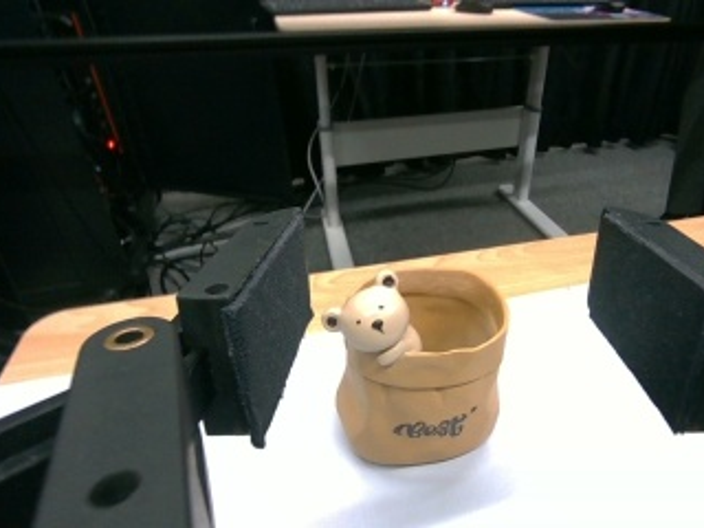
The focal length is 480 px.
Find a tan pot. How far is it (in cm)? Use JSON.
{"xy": [425, 368], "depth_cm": 20.5}
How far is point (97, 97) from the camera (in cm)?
163.8
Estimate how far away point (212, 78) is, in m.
1.559
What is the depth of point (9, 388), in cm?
28.3
